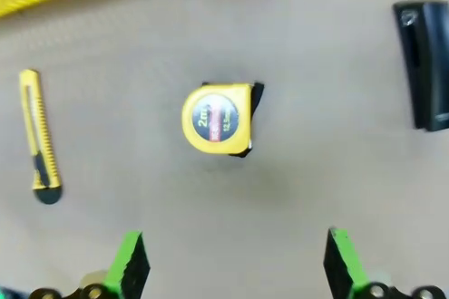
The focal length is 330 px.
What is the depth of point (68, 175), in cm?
31.6
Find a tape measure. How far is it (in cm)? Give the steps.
Pixel: (218, 110)
Edges: (181, 113), (250, 120)
Span in the image = √((250 − 181)² + (120 − 113)²) = 69 px
Real span ≈ 5.8 cm
Depth = focal length × real span / span in the image = 330 × 5.8 / 69 = 27.7 cm
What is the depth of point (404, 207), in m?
0.29
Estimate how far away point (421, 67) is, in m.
0.24
